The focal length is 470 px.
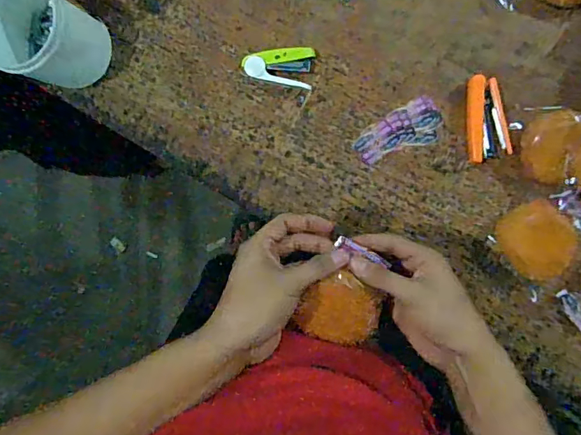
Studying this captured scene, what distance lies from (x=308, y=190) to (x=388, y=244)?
0.16 metres

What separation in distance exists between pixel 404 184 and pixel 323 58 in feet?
0.60

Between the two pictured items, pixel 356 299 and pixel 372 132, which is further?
pixel 372 132

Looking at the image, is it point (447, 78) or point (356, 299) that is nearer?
point (356, 299)

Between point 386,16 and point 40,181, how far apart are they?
47.1cm

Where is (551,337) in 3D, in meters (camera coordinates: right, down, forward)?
(0.306, 0.141, 0.567)

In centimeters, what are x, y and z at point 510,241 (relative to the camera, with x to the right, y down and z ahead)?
(25.7, 2.8, 56.2)

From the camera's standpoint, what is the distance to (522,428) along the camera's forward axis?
1.275 feet

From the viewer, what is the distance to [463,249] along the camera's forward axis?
0.57m

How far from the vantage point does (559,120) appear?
52.6 centimetres

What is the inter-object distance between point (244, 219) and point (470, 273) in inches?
11.08

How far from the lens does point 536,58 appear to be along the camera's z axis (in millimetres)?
557

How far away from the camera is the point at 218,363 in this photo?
36.5 centimetres

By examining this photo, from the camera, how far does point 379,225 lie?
0.58m

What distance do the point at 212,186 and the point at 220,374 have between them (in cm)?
28.6

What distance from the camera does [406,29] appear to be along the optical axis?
570 millimetres

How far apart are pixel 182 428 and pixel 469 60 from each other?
0.50 m

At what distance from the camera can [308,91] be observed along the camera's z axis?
582mm

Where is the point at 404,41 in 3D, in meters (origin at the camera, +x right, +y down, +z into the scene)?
(0.138, -0.215, 0.572)

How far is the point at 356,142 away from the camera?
578 millimetres
